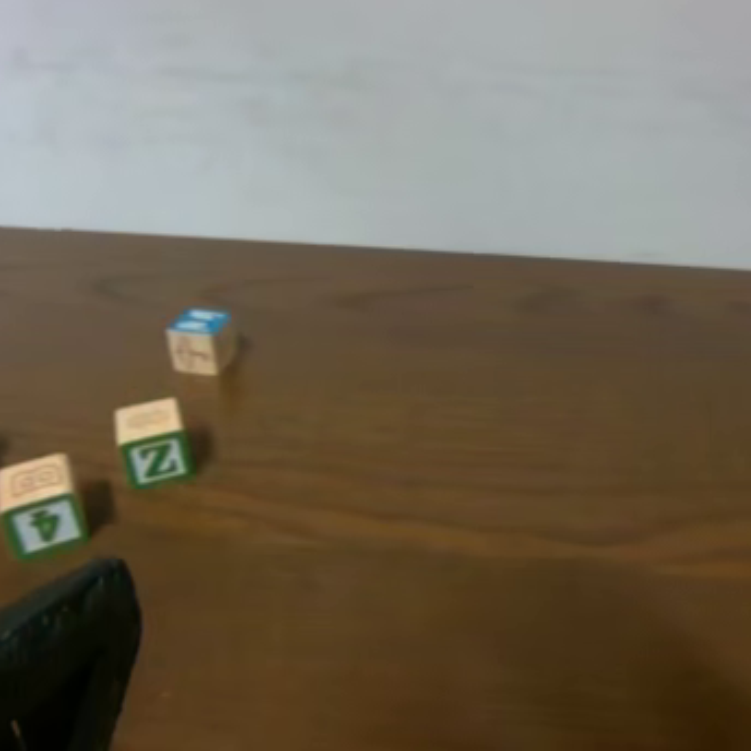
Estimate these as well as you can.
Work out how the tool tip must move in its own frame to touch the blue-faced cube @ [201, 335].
Left 16.5 cm / down 9.4 cm / forward 31.7 cm
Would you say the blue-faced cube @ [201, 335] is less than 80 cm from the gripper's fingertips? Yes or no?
Yes
